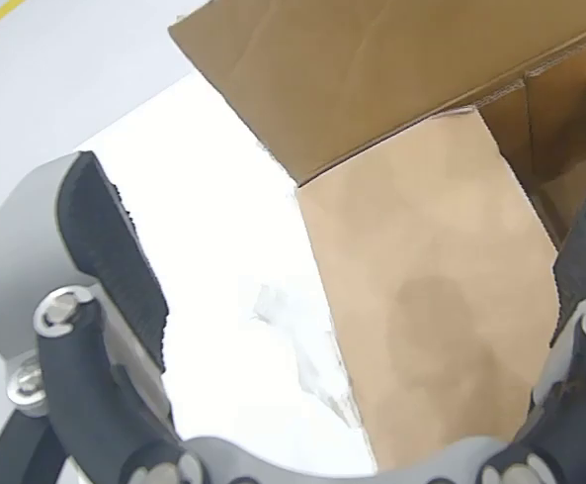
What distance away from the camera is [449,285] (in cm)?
23.8

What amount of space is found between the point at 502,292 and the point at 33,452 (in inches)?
7.90

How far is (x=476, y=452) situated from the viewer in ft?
0.217

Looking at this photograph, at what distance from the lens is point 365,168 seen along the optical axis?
0.900ft

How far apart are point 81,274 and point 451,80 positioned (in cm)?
22.8

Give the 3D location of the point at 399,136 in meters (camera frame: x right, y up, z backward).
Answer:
(0.063, 0.062, -0.269)

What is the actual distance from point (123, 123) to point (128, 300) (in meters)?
0.581

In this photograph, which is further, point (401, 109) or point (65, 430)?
point (401, 109)

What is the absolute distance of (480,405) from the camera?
0.723 feet

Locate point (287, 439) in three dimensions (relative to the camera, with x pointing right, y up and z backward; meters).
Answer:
(-0.004, -0.168, -0.435)

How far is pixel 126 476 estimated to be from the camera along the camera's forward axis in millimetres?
71

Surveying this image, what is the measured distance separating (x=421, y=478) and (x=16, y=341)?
73 mm

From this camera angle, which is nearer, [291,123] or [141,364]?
[141,364]

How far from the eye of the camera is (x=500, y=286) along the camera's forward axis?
22.6 cm

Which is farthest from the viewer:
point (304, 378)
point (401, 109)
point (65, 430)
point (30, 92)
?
point (30, 92)

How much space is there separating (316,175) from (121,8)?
1822 mm

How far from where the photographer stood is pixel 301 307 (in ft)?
1.501

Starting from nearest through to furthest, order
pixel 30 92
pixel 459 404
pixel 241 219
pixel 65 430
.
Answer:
pixel 65 430, pixel 459 404, pixel 241 219, pixel 30 92

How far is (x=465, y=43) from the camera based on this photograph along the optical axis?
0.237 metres

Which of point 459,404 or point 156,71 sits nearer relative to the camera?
point 459,404

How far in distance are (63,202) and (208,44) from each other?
0.164m

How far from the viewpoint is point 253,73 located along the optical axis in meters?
0.243

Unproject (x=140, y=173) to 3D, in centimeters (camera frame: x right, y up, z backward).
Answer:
(-18.6, 8.4, -59.5)
